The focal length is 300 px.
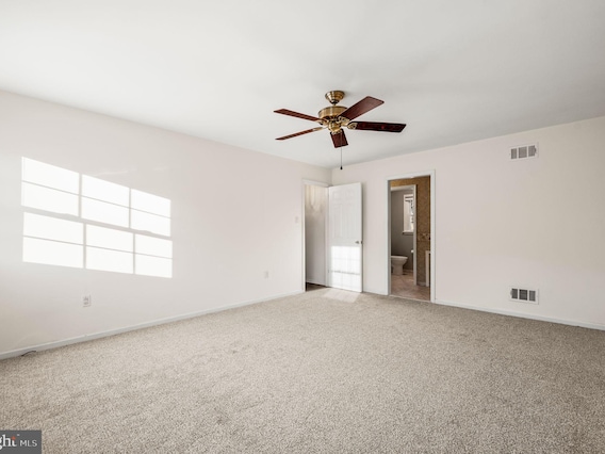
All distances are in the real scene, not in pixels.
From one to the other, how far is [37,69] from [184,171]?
1765 mm

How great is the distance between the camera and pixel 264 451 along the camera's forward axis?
1.58m

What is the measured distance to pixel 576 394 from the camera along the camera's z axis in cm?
204

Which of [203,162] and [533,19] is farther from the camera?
[203,162]

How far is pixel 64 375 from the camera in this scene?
8.10 feet

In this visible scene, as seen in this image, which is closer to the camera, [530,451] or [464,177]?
[530,451]

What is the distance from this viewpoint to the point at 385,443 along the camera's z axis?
162 cm

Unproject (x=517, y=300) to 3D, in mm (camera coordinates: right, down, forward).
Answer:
(2920, 990, 3941)

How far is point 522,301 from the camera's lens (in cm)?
390

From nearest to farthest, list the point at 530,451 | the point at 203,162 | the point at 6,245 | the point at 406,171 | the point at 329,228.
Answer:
the point at 530,451 → the point at 6,245 → the point at 203,162 → the point at 406,171 → the point at 329,228

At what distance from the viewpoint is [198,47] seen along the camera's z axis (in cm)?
213

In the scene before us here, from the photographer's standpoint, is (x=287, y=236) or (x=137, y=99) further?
(x=287, y=236)

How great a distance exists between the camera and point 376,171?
5.48 m

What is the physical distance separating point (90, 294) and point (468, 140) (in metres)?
5.21

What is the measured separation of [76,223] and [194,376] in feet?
6.88

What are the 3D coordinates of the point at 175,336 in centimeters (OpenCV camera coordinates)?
(-143, 123, 336)

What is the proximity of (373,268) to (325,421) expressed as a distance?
3.90 metres

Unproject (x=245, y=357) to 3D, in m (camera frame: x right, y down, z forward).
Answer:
(-0.53, 1.22, 2.77)

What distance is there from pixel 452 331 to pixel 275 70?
3.30 meters

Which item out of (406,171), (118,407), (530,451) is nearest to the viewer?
(530,451)

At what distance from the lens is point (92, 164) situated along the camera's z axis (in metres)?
3.28

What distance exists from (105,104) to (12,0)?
1436 mm

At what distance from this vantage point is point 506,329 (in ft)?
11.2
